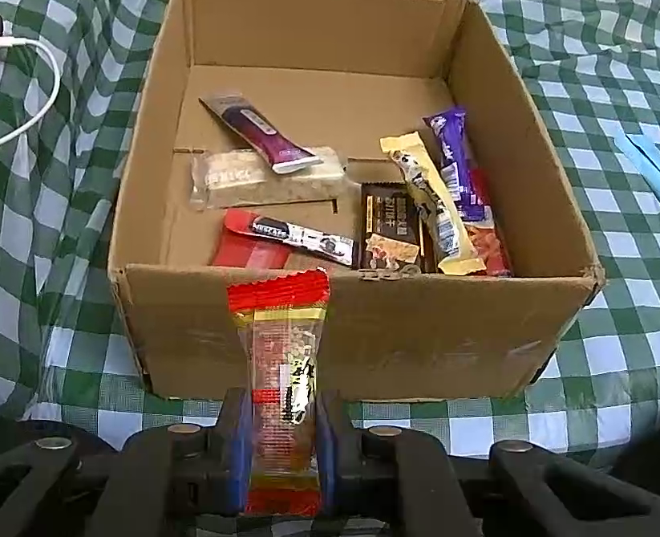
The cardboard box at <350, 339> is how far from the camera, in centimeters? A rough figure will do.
~33 centimeters

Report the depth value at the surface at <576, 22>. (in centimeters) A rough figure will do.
~70 centimeters

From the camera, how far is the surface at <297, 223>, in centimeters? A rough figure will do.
~44 centimeters

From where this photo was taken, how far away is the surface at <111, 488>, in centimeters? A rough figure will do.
~8 centimeters

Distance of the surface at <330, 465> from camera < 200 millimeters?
yep

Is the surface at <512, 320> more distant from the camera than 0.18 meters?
yep

